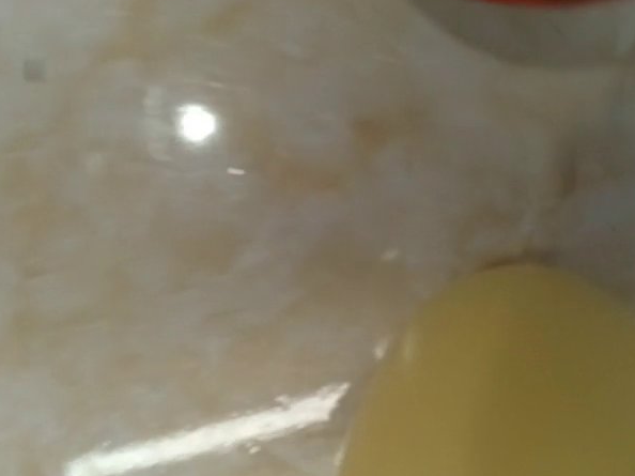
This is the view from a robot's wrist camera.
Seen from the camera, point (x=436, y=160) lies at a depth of 0.152 m.
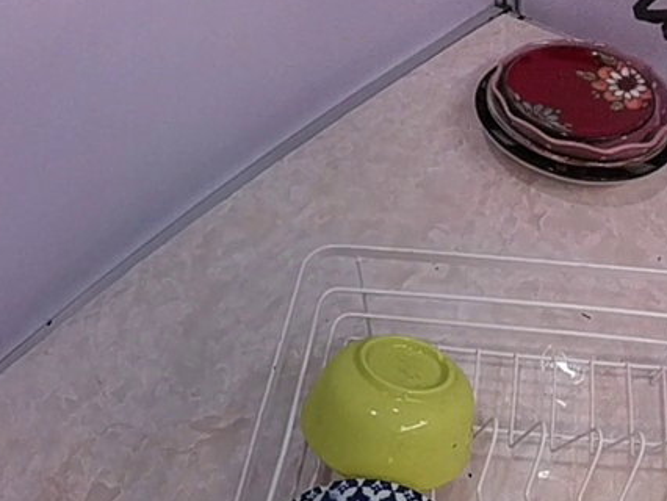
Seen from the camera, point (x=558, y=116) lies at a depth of 0.502 m.
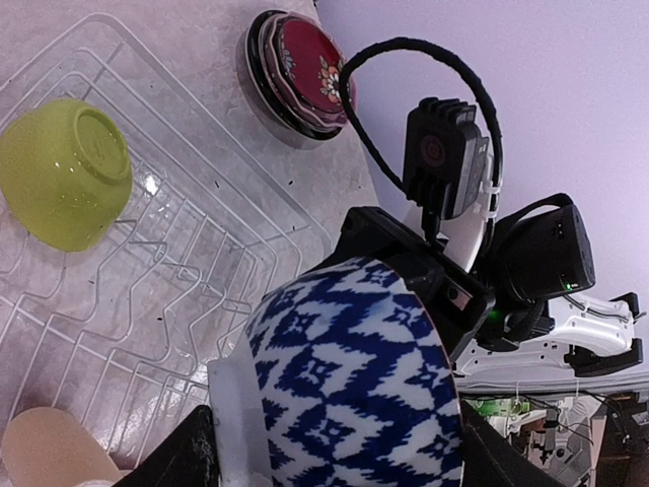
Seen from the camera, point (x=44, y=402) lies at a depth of 0.209 m.
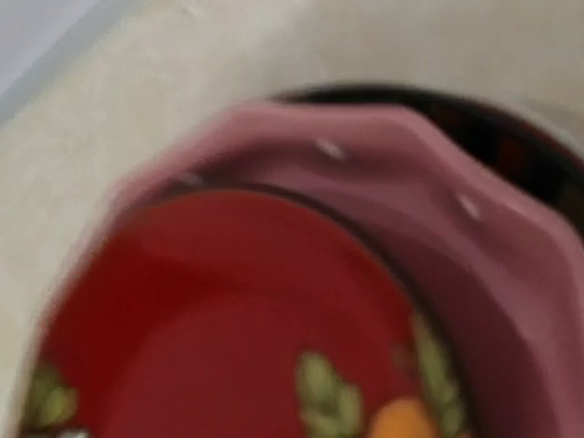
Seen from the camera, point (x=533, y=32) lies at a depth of 0.238 m.
